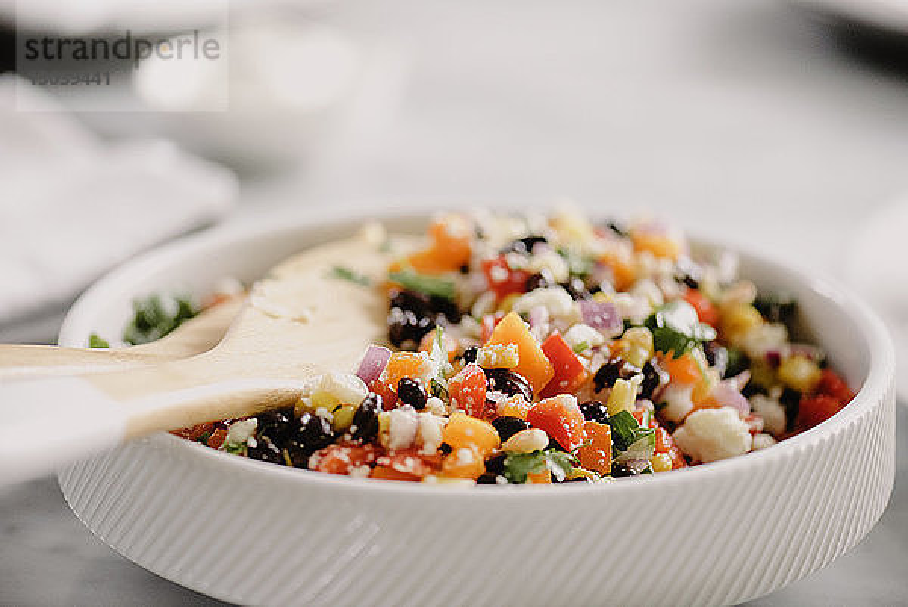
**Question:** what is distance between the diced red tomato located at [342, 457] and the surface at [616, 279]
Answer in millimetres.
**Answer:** Roughly 131 millimetres

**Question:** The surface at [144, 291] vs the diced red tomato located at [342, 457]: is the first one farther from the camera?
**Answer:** Yes

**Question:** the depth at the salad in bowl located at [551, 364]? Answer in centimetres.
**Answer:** Roughly 44.0 centimetres

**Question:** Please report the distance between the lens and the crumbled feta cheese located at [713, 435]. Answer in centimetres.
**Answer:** Roughly 43.5 centimetres

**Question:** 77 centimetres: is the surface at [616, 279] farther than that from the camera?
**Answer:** No

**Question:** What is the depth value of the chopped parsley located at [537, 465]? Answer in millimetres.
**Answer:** Roughly 392 millimetres

